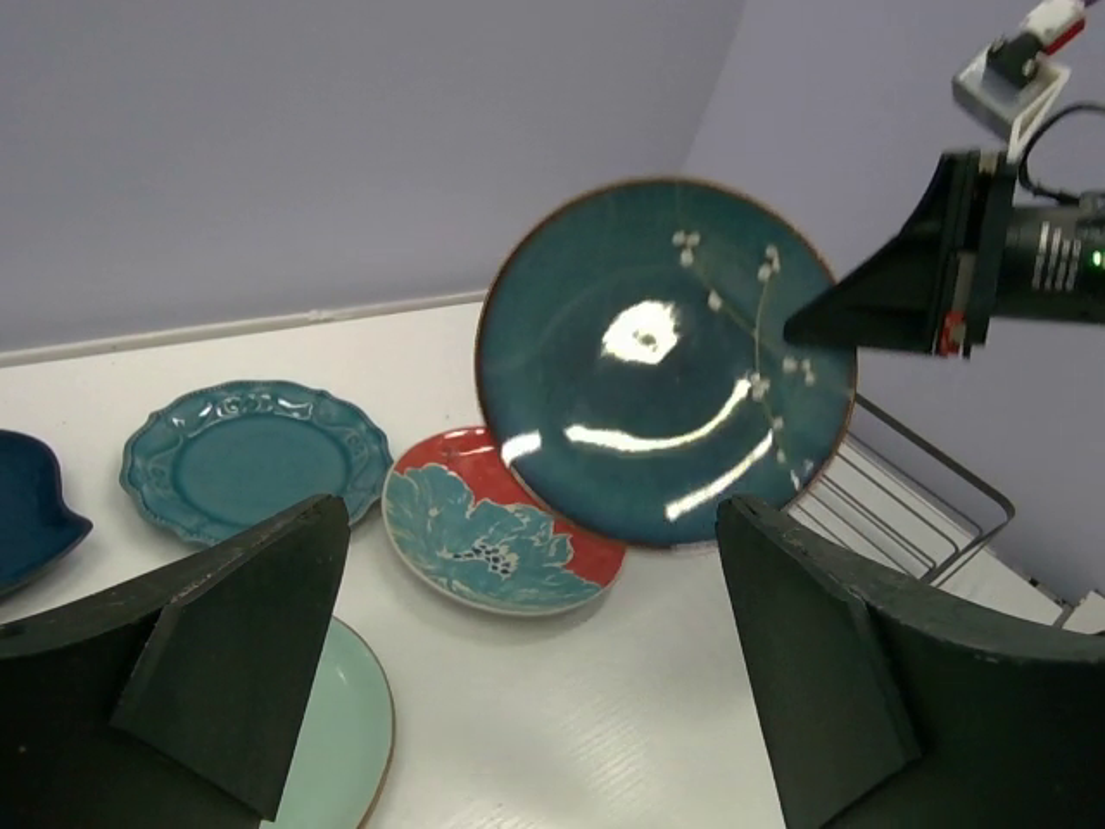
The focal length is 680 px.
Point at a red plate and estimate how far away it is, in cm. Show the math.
Location: (494, 527)
Edge pixels: (398, 458), (577, 608)
Span in pixels = √((577 − 398)² + (608 − 458)²) = 234 px
Actual span ≈ 20.1 cm
Depth = focal length × actual span / span in pixels = 680 × 20.1 / 234 = 58.4 cm
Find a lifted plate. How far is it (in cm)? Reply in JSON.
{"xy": [665, 363], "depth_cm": 39.8}
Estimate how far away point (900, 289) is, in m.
0.346
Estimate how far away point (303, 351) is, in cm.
71.2
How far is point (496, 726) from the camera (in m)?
0.451
